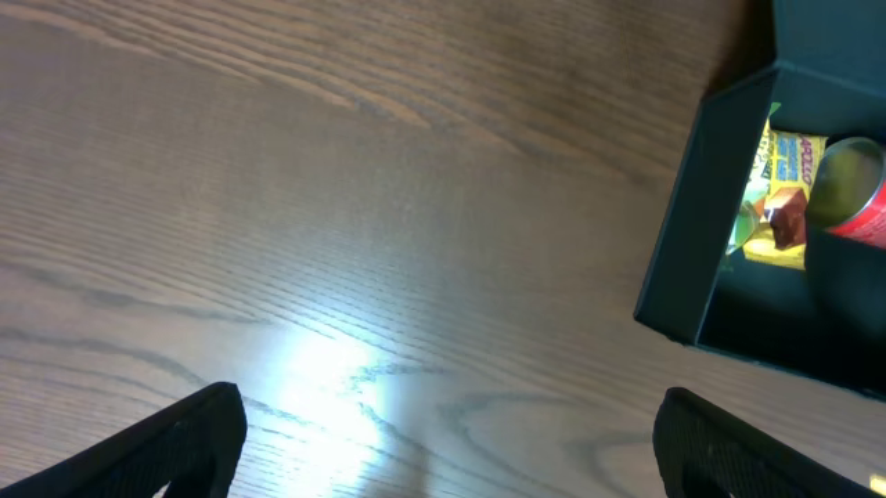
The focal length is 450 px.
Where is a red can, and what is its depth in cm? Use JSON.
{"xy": [847, 199], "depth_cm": 30.5}
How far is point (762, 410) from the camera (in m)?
0.36
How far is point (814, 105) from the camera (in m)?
0.30
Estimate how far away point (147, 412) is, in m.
0.36
